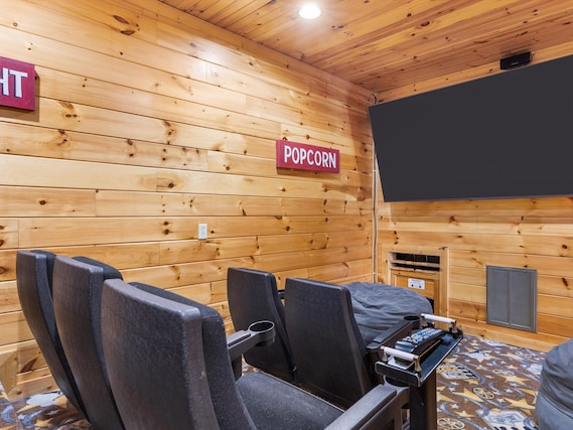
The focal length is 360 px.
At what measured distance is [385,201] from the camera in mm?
4068

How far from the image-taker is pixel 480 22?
275cm

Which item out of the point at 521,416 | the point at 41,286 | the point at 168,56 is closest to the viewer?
the point at 41,286

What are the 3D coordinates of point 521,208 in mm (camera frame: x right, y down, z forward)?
(2157, -55, 3311)

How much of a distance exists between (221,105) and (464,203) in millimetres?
2575

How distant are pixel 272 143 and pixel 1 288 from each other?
213 cm

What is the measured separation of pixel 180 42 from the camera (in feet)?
8.47

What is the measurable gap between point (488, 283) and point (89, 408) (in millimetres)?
3425

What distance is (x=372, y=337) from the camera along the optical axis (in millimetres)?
1935

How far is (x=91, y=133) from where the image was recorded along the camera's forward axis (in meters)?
2.18

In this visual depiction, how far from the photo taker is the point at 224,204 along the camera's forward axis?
2.83 meters

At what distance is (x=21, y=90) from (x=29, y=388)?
1.62m

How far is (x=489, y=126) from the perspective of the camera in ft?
10.4

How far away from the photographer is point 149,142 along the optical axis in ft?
7.96

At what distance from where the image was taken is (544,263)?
3.18 metres

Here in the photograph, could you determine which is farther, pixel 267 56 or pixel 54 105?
pixel 267 56

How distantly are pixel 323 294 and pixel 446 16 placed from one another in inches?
92.7

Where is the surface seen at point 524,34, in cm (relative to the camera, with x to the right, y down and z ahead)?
(193, -147, 293)

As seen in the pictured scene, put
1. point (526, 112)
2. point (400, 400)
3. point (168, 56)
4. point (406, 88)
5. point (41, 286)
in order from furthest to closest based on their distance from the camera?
point (406, 88), point (526, 112), point (168, 56), point (41, 286), point (400, 400)

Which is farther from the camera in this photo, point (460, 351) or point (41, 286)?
point (460, 351)

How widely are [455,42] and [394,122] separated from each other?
87 cm

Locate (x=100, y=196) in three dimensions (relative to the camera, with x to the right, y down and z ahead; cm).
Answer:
(-113, -11, 222)

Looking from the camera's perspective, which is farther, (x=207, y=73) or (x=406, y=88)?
(x=406, y=88)
